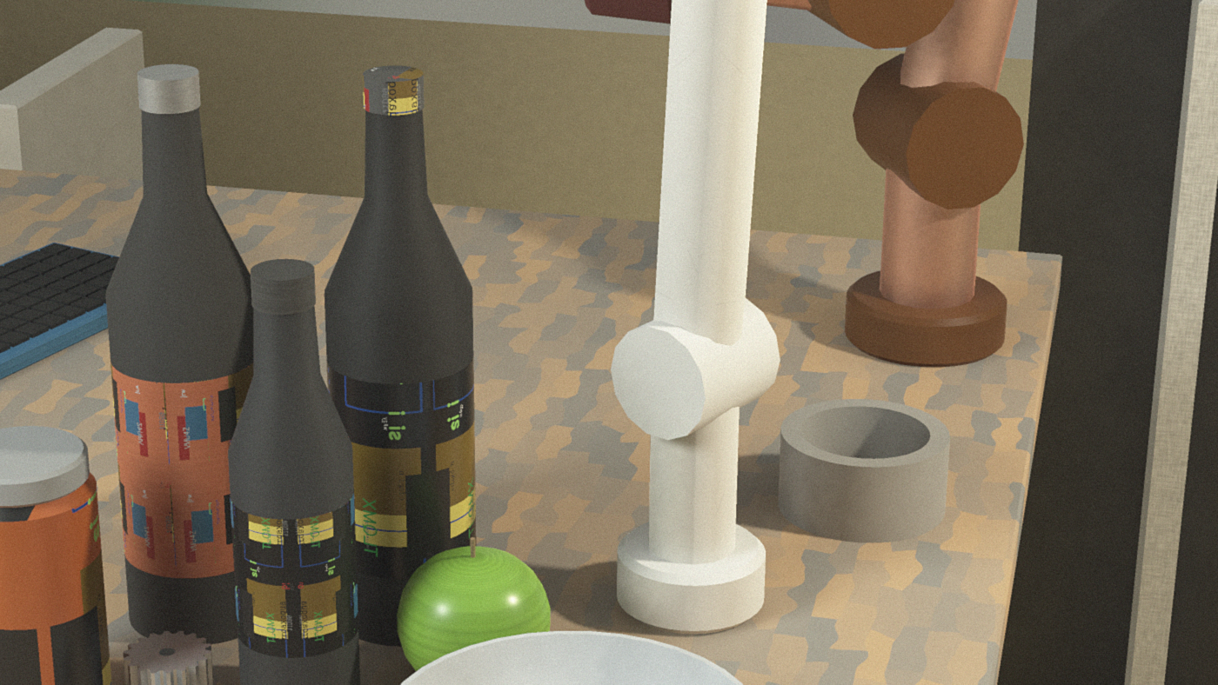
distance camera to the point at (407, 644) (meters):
1.22
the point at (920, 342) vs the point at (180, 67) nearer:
point at (180, 67)
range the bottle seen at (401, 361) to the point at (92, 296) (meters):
0.56
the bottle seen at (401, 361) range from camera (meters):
1.23
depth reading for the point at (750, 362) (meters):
1.27
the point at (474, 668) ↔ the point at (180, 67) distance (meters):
0.33
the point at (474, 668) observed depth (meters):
1.17
